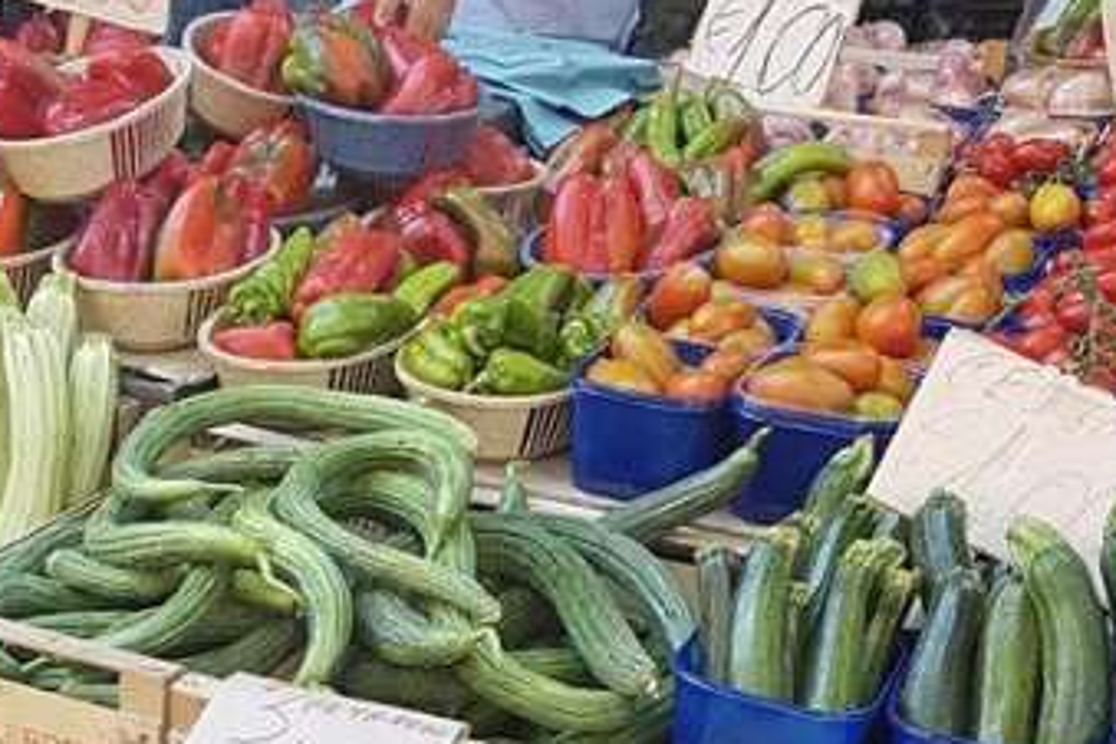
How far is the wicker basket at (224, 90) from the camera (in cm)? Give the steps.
Edges: (199, 21), (252, 131)
Physical size: about 22.5 cm
Apparent size = sqrt((252 - 199)^2 + (131 - 21)^2) = 122 px
Focal length: about 2170 px
Depth = focal length * physical size / apparent size = 2170 * 22.5 / 122 = 400.2 cm
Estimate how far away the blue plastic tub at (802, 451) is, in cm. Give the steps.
Edges: (730, 425), (895, 425)
Physical size: about 22.7 cm
Apparent size = 895 - 730 = 165 px
Depth = focal length * physical size / apparent size = 2170 * 22.7 / 165 = 298.5 cm
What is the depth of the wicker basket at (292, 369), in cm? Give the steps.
Edges: (196, 347), (395, 371)
Physical size: about 30.8 cm
Apparent size = sqrt((395 - 196)^2 + (371 - 347)^2) = 200 px
Depth = focal length * physical size / apparent size = 2170 * 30.8 / 200 = 334.2 cm
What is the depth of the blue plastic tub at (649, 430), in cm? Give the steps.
Edges: (569, 435), (732, 435)
Physical size: about 23.0 cm
Apparent size = 732 - 569 = 163 px
Depth = focal length * physical size / apparent size = 2170 * 23.0 / 163 = 306.2 cm
